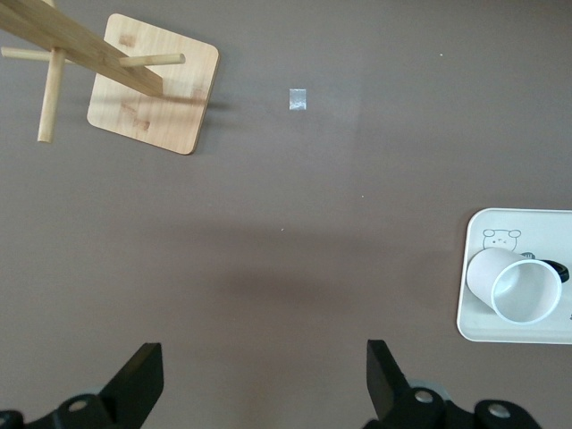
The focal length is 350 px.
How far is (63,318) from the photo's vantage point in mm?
563

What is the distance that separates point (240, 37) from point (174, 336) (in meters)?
0.474

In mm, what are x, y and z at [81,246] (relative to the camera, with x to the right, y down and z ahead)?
(-326, 44, 542)

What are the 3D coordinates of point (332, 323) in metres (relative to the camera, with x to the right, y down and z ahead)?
(0.070, 0.172, 0.564)

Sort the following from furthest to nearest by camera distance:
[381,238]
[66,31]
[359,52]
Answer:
[381,238] > [359,52] > [66,31]

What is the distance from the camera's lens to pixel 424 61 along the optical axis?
0.495m

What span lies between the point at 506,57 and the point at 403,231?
0.289 m

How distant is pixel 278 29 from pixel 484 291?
0.474 meters

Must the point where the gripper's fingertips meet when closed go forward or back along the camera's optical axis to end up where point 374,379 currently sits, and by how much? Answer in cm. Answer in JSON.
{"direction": "back", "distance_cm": 2.8}

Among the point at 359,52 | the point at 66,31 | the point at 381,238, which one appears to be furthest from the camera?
the point at 381,238

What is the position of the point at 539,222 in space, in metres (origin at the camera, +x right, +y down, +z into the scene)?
(0.390, 0.006, 0.535)

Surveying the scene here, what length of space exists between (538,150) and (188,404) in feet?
2.281

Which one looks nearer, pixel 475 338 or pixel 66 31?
pixel 66 31

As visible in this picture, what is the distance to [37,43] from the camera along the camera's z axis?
0.276 m

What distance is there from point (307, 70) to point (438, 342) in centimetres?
47.9

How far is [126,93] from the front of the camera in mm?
493

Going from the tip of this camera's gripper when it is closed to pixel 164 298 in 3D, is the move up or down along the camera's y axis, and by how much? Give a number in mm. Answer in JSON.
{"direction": "down", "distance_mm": 66}

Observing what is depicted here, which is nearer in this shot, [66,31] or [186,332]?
[66,31]

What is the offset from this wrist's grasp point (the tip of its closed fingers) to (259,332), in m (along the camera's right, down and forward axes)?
(-0.037, 0.125, 0.402)

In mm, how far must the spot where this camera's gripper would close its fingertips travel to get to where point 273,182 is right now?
379

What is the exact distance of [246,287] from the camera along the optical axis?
55.3 centimetres

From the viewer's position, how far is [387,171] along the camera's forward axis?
52.2 cm

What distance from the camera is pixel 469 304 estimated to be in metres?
0.557

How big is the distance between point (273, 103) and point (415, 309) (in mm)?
393

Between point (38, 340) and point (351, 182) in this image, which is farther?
point (38, 340)

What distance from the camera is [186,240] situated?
540 millimetres

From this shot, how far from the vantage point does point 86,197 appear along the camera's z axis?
0.529 m
